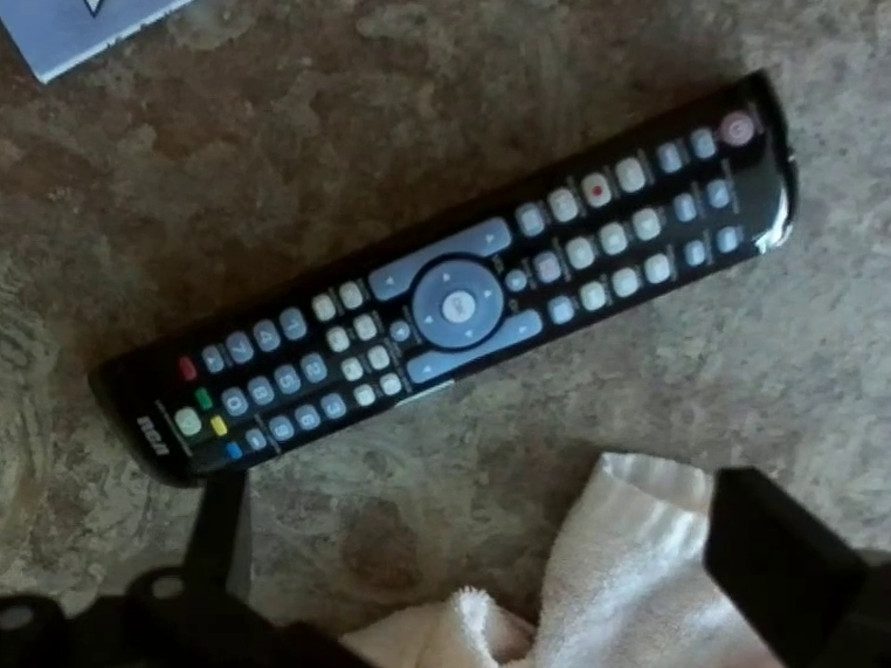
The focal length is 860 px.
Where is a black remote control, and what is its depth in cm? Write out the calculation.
Pixel: (628, 220)
Opposite edges: (130, 443), (788, 150)
Apparent size = sqrt((788 - 130)**2 + (443 - 150)**2) = 720 px
Physical size ~ 19.9 cm
Distance = focal length * physical size / apparent size = 860 * 19.9 / 720 = 23.8 cm
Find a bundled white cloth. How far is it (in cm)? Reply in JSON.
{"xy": [639, 621], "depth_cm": 29.1}
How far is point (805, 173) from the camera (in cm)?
25.7
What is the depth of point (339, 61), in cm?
23.7
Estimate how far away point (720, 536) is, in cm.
15.5
